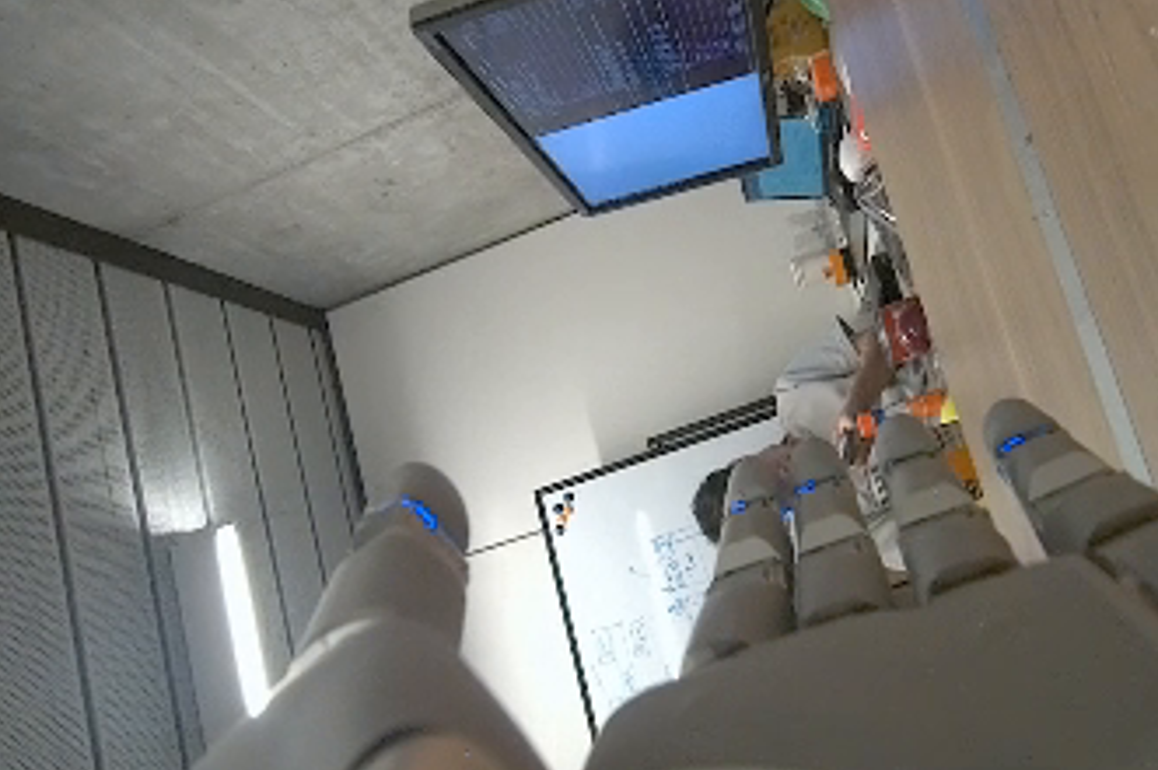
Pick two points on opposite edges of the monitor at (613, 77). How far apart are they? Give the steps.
True span ≈ 36.0 cm
Opposite edges: (495, 117), (760, 28)
Span in the image = √((760 - 495)² + (117 - 28)²) = 280 px
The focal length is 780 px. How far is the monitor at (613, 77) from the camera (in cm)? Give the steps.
Depth = focal length × true span / span in the image = 780 × 36.0 / 280 = 100.3 cm
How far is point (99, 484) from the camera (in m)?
1.665
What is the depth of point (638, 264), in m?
2.384
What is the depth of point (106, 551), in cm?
163.4
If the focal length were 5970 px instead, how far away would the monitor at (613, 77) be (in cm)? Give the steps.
Depth = focal length × true span / span in the image = 5970 × 36.0 / 280 = 767.6 cm
